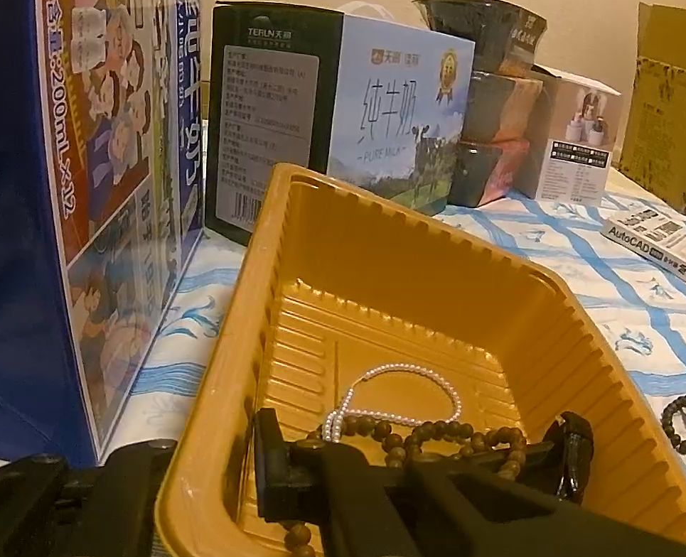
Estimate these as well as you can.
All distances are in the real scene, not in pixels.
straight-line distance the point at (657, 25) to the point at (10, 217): 120.8 centimeters
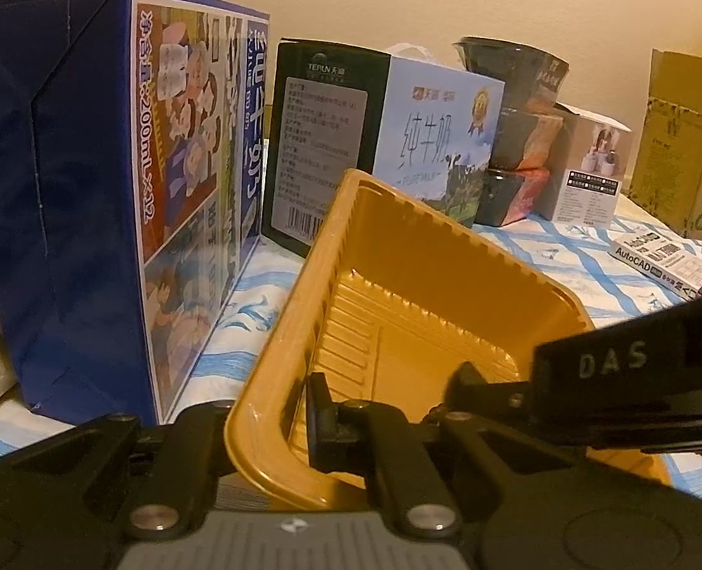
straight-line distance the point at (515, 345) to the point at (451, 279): 7.7 centimeters
